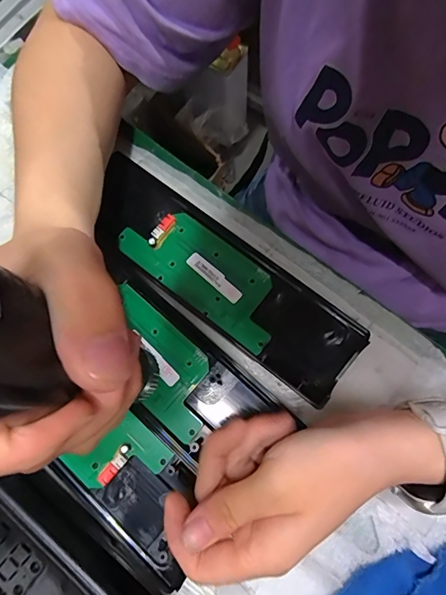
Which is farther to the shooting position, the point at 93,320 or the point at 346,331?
the point at 346,331

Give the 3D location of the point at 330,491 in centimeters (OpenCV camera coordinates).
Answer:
(5.1, 9.2, 19.2)

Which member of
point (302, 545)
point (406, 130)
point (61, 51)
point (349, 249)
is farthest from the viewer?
point (349, 249)

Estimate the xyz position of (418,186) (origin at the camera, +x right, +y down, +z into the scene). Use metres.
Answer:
(0.126, -0.072, 0.263)

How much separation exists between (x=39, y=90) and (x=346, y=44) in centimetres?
18.9

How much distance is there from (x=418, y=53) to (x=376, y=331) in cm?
17.6

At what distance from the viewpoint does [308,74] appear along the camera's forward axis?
0.815 ft

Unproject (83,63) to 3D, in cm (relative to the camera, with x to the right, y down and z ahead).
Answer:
(-9.2, -15.4, 26.8)

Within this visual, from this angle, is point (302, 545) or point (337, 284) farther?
point (337, 284)

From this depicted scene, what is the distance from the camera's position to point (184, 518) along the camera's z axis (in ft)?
0.68

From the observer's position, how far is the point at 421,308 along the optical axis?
40.5 centimetres

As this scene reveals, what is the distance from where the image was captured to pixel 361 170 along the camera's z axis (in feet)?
0.89

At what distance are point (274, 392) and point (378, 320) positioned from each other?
0.09 meters

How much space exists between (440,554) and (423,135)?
257mm

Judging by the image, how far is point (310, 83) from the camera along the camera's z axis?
25.0cm

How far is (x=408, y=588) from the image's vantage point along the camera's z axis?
0.25 m

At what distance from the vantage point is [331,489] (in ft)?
0.63

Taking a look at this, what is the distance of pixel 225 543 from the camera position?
203 millimetres

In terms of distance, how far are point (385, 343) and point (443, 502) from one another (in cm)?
11.3

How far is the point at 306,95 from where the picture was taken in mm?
257

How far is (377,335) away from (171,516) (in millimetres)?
186

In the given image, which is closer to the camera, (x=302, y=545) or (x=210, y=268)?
(x=302, y=545)

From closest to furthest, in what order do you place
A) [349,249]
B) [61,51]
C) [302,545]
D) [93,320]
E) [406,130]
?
[93,320] < [302,545] < [406,130] < [61,51] < [349,249]
